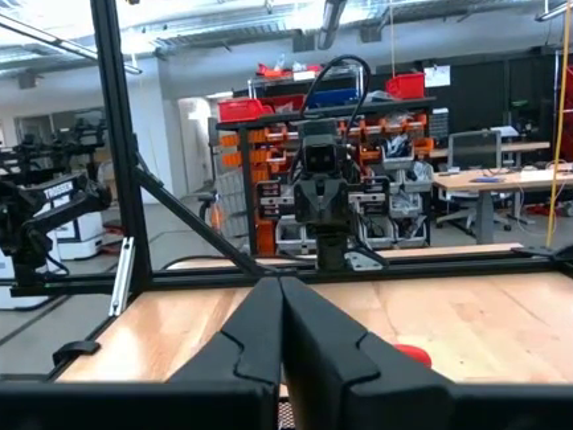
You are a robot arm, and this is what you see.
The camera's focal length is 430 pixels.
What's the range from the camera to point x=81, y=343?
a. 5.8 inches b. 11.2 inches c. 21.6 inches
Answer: c
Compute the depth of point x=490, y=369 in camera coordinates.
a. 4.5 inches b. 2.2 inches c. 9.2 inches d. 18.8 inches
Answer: d
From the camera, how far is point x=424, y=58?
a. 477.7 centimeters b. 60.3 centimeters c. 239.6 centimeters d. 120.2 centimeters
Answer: a
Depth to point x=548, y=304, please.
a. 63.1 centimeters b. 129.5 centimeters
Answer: a
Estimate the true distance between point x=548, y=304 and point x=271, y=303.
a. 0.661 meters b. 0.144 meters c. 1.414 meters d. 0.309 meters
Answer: a
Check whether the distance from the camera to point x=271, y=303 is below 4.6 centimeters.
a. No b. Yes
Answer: a
